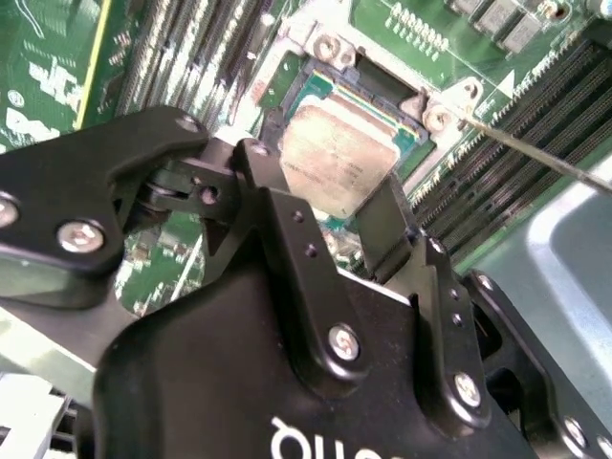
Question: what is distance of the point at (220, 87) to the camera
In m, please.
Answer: Roughly 0.131 m.

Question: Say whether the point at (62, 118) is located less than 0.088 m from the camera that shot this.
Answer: No.

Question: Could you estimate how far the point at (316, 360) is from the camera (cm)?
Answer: Roughly 6.2 cm.

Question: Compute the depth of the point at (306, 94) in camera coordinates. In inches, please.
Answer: Roughly 5.1 in.

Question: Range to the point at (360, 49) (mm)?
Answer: Roughly 120 mm.

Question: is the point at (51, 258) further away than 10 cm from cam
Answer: No.

